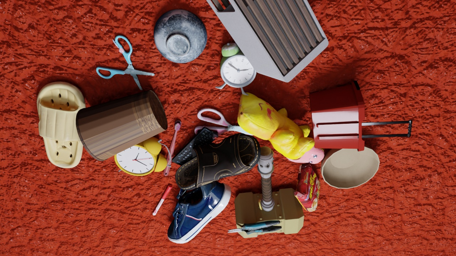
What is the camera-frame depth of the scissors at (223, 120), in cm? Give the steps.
Edges: (194, 132), (252, 134)
Physical size parallel to the image plane: about 14.7 cm
Size in pixels = sqrt((252 - 194)^2 + (134 - 132)^2) = 58 px
Focal length: about 330 px
Depth = focal length * physical size / size in pixels = 330 * 14.7 / 58 = 83.6 cm
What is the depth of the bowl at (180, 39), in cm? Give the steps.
Edges: (180, 9), (180, 63)
Physical size parallel to the image plane: about 11.3 cm
Size in pixels = 63 - 9 = 54 px
Depth = focal length * physical size / size in pixels = 330 * 11.3 / 54 = 69.1 cm
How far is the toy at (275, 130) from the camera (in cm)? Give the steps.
Edges: (240, 99), (313, 147)
Physical size parallel to the image plane: about 20.7 cm
Size in pixels = sqrt((313 - 240)^2 + (147 - 99)^2) = 87 px
Depth = focal length * physical size / size in pixels = 330 * 20.7 / 87 = 78.5 cm
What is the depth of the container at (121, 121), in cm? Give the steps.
Edges: (81, 140), (160, 101)
Physical size parallel to the image plane: about 20.7 cm
Size in pixels = sqrt((160 - 81)^2 + (140 - 101)^2) = 88 px
Depth = focal length * physical size / size in pixels = 330 * 20.7 / 88 = 77.6 cm
